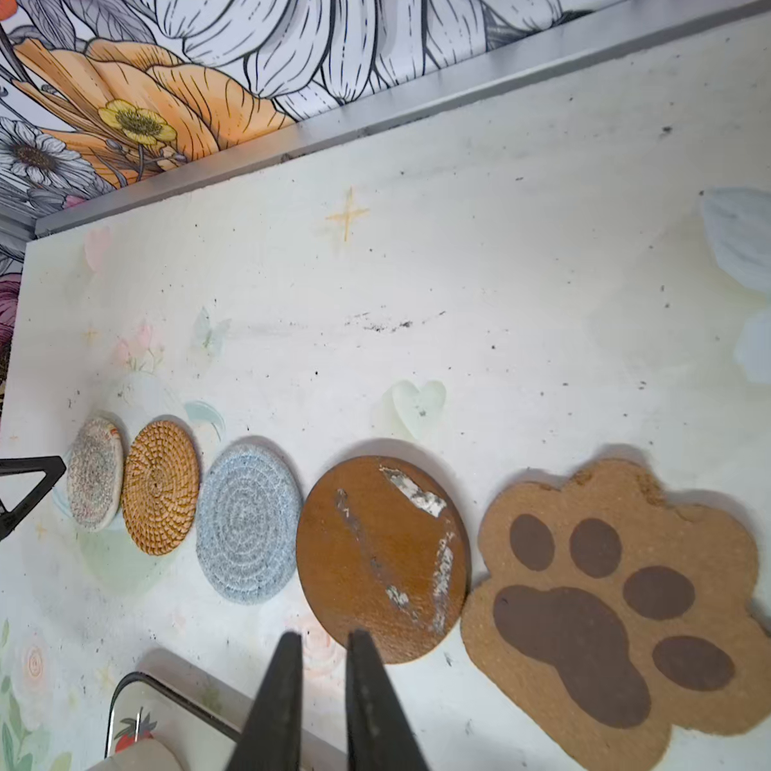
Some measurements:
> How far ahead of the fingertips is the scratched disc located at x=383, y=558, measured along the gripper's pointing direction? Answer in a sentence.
The along-axis distance from the fingertips to the scratched disc located at x=383, y=558 works out to 0.124 m.
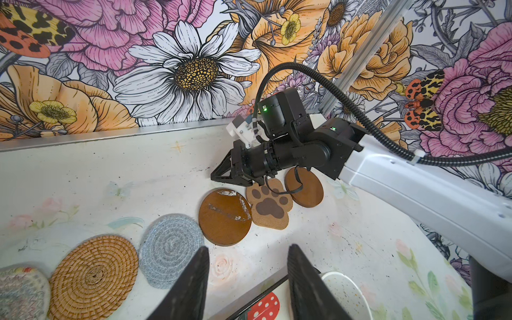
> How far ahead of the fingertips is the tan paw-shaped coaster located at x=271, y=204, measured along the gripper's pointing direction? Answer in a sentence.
The along-axis distance from the fingertips to the tan paw-shaped coaster located at x=271, y=204 works out to 0.263 m.
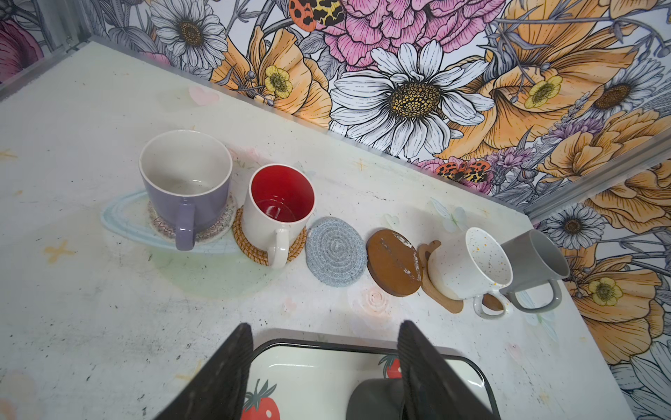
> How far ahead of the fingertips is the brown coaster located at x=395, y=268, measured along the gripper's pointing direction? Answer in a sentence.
The along-axis distance from the fingertips to the brown coaster located at x=395, y=268 works out to 0.241 m.
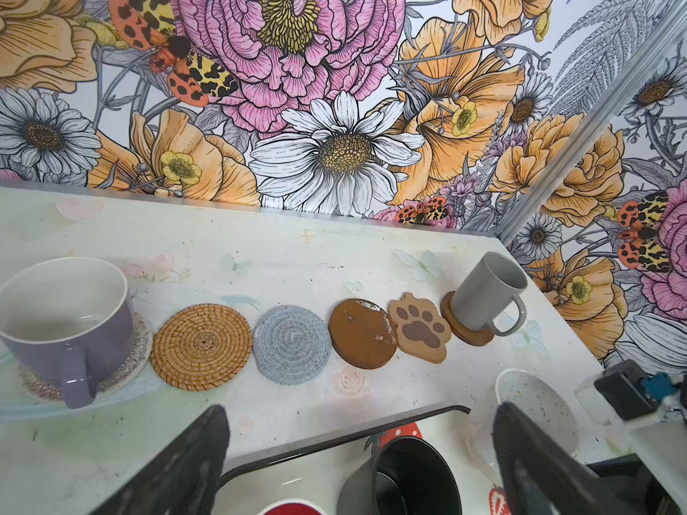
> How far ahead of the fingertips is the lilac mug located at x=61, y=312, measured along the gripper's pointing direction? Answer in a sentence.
The along-axis distance from the fingertips to the lilac mug located at x=61, y=312 works out to 0.187 m.
